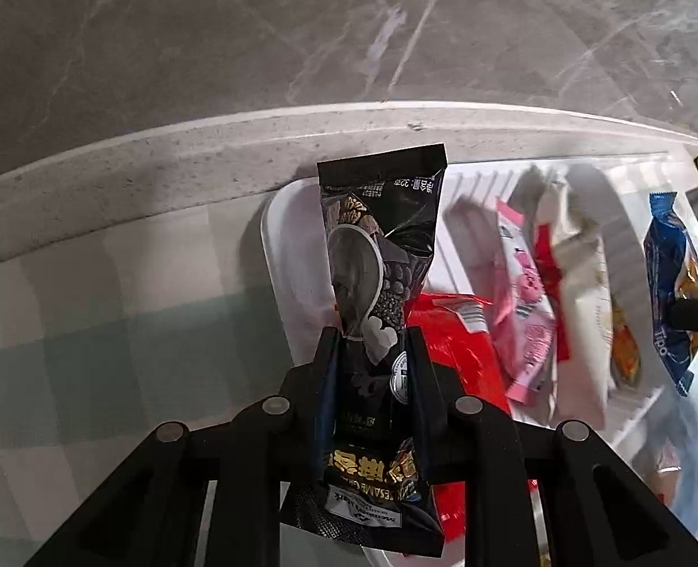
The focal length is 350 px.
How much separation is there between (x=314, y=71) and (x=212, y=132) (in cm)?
4.1

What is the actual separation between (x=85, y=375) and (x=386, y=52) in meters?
0.183

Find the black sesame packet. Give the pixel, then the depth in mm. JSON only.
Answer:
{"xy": [379, 282], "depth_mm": 96}

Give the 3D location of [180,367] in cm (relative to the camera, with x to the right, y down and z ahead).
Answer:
(-7.4, 3.8, 14.0)

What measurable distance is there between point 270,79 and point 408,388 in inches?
3.95

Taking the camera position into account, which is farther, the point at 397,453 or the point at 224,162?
the point at 224,162

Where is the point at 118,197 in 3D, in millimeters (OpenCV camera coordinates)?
(-93, -32, 116)

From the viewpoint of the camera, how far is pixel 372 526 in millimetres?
76

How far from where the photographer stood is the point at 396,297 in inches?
3.75

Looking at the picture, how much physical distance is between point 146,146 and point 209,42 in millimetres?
45

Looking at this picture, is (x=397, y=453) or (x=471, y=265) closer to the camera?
(x=397, y=453)

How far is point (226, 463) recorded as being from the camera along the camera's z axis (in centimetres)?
6.1

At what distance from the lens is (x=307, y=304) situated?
13.6 cm

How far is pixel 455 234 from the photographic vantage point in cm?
18.9

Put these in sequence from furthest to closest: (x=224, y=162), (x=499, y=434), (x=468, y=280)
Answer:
1. (x=468, y=280)
2. (x=224, y=162)
3. (x=499, y=434)

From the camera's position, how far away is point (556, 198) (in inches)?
7.94

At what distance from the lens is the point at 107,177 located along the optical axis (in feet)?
0.337

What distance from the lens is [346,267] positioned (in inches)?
3.96
